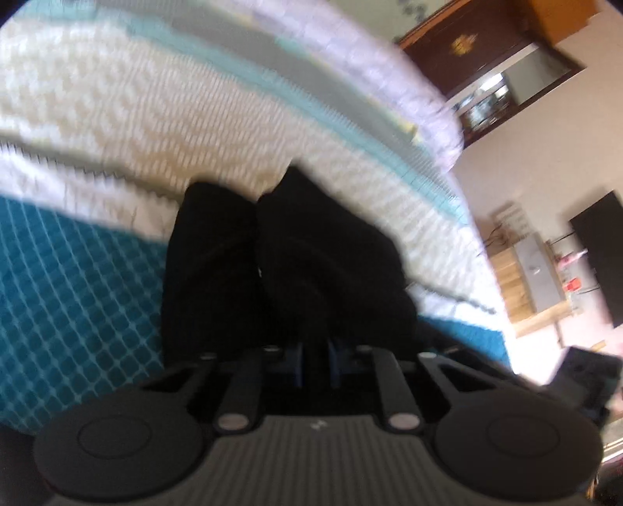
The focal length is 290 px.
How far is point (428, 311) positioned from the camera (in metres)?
0.421

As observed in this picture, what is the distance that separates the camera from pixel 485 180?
1837mm

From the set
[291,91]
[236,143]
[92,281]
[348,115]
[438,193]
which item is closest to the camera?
[92,281]

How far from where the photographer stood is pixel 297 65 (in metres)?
0.539

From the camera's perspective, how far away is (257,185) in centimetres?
28.8

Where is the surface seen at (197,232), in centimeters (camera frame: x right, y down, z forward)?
(-7.9, -2.3, 17.9)

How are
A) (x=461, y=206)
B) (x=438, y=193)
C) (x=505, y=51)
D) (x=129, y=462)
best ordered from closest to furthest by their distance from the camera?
(x=129, y=462)
(x=438, y=193)
(x=461, y=206)
(x=505, y=51)

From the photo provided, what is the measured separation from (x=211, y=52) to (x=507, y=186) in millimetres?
2028

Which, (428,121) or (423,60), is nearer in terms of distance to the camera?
(428,121)

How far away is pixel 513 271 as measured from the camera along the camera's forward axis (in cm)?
121.9

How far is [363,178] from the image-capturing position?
0.478 meters

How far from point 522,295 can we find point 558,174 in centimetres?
100.9

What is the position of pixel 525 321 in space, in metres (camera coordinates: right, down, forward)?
(1.010, 0.259, 1.133)

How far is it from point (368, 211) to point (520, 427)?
40.0 centimetres

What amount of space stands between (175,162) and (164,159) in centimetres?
1.1

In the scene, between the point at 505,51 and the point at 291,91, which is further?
the point at 505,51

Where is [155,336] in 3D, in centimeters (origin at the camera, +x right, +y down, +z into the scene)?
(-10.0, 4.2, 15.4)

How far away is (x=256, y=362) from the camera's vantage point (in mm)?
88

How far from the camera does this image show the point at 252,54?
0.433m

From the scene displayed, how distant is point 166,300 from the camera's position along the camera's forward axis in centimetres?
16.1

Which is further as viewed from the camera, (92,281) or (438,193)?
(438,193)

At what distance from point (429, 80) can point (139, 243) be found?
2928 mm

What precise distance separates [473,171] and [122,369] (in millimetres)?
2381
